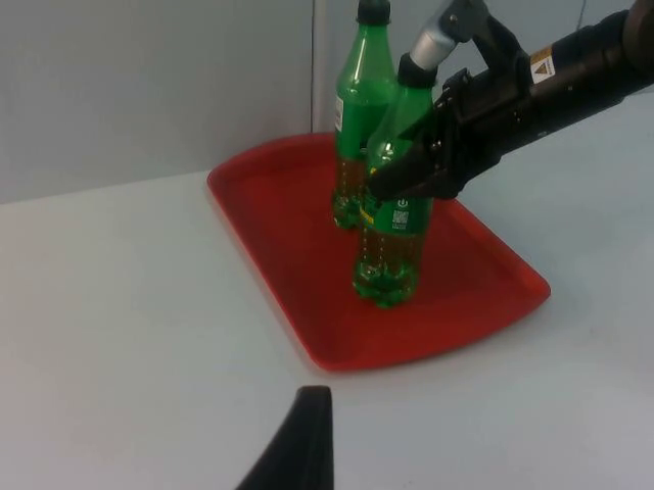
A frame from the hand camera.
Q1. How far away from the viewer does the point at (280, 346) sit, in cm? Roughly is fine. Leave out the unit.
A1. 56

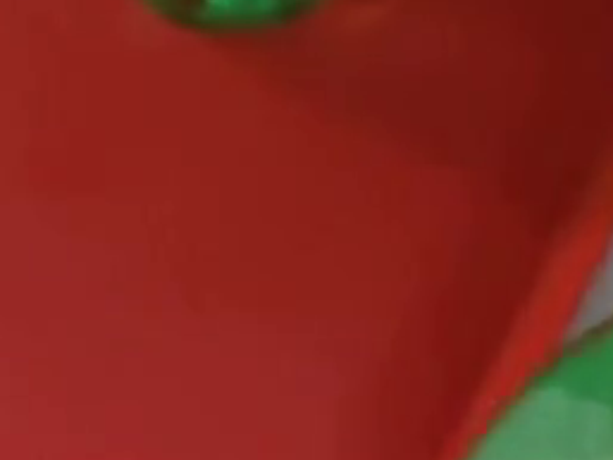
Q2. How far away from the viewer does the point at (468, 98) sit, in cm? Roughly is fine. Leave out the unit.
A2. 37

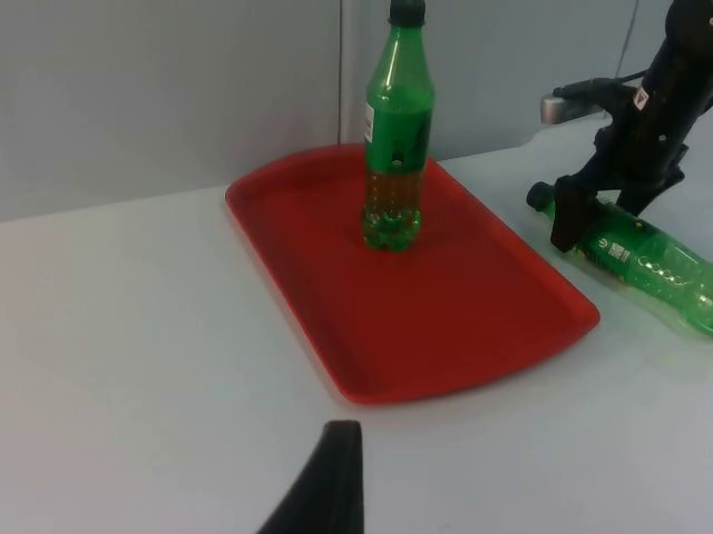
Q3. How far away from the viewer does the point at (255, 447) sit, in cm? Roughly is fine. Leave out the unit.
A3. 50

